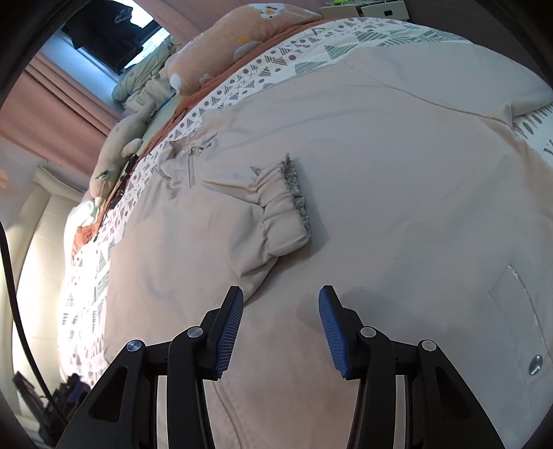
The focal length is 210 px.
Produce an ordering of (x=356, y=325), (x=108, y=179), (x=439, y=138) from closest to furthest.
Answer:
(x=356, y=325) → (x=439, y=138) → (x=108, y=179)

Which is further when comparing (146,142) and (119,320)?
(146,142)

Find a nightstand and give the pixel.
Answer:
(366, 7)

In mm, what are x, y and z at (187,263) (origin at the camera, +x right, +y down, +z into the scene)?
(-110, 29, 238)

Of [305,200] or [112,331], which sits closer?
[305,200]

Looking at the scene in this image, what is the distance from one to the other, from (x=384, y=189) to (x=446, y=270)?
8.0 cm

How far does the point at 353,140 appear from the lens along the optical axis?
0.19 metres

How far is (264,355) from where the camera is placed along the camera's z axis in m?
0.15

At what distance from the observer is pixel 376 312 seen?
0.403ft

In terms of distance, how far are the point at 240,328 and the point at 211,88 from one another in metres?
0.67

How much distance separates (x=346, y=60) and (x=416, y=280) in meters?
0.36

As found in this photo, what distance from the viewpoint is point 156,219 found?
0.33m

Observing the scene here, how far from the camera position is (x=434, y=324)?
0.10 metres

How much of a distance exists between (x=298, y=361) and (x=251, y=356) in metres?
0.04

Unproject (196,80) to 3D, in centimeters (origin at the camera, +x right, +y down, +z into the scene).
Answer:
(-31.3, -59.4, 59.5)

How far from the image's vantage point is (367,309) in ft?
0.42

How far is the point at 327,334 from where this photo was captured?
96 millimetres

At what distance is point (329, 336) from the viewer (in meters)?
0.09
